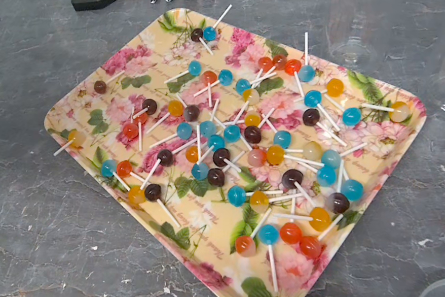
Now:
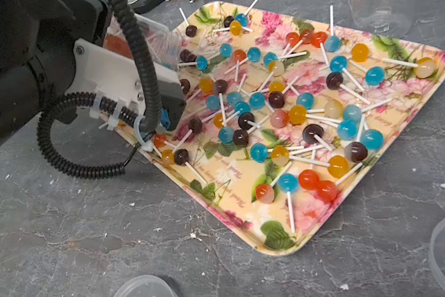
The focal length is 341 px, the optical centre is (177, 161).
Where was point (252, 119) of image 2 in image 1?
[228, 156]
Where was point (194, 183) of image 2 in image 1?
[166, 226]
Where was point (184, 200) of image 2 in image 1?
[155, 246]
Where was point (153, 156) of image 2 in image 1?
[116, 190]
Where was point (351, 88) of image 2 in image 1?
[327, 126]
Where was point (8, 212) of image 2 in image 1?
out of view
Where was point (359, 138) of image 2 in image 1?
[340, 188]
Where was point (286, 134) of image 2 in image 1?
[263, 174]
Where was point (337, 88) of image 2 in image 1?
[314, 125]
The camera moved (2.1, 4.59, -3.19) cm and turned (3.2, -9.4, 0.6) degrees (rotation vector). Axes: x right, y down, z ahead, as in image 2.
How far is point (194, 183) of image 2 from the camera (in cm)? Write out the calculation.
In image 1: (166, 226)
Lens distortion: small
With the camera's turn undone = (166, 226) rotated by (-3.2, 9.4, -0.6) degrees = (223, 246)
Disparity in y = 246 - 183 = 63 px
Pixels from centre = 246 - 161 = 85 px
Depth = (focal length * move down - pixels from centre * move ahead) / disparity = (341 * 4.59 - 85 * (-3.19)) / 63 = (1565.19 - (-271.15)) / 63 = 1836.34 / 63 = 29.1 cm
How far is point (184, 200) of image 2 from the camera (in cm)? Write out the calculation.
In image 1: (155, 246)
Lens distortion: small, but non-square pixels can throw off triangulation
Depth by eye: about 29.7 cm
